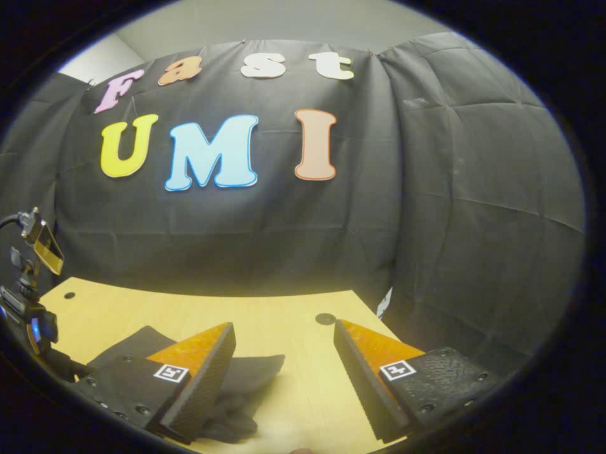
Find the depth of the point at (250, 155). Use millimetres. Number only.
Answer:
677
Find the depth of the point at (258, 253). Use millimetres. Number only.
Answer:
734
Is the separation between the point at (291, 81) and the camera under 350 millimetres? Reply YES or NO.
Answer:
NO
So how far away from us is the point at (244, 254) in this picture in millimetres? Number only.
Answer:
723
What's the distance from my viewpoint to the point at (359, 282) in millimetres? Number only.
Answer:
808
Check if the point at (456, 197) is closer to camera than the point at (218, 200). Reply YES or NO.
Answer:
YES
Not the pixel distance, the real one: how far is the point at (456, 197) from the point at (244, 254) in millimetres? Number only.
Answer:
773
